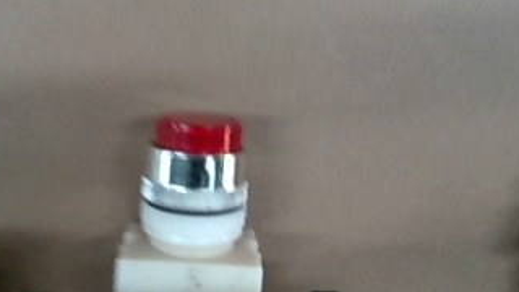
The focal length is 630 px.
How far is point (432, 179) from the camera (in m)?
0.183
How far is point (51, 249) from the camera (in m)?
0.182
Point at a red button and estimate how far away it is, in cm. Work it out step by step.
Pixel: (192, 133)
Opposite edges: (154, 133), (240, 133)
Span in the image = 240 - 154 = 86 px
Actual span ~ 2.2 cm
Depth = focal length * actual span / span in the image = 630 * 2.2 / 86 = 16.1 cm
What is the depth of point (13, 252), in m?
0.182
